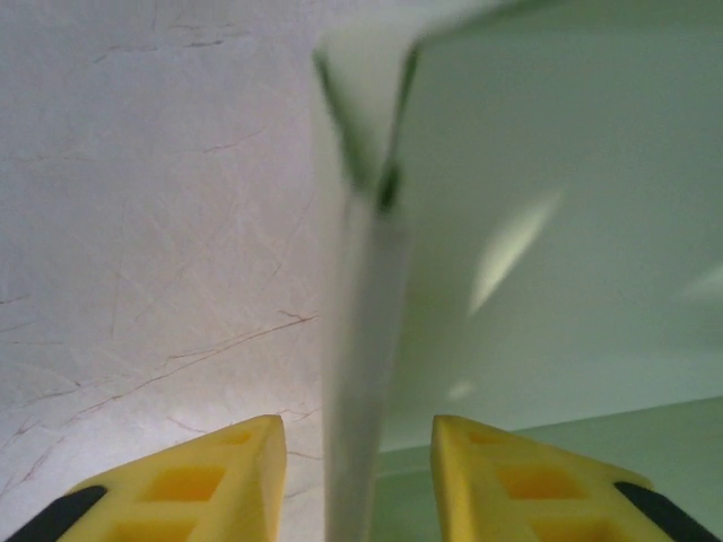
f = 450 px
Q: Is the spot at pixel <612, 346> nearer the camera than the spot at pixel <502, 456> is?
A: No
Q: Could you tell me how far apart the spot at pixel <127, 461> and the spot at pixel <612, 346> really are? Use mm. Roughly is fine. Write numbers in words.
A: One hundred fifty-seven millimetres
Q: Ranking the spot at pixel <577, 72> and the spot at pixel <127, 461> by distance from the camera, which comes out farther?
A: The spot at pixel <577, 72>
Q: I want to know how far the spot at pixel <630, 55> is from the spot at pixel <465, 45>. Use mm. Roughly is fine. Write numbers in words.
A: Sixty-one millimetres
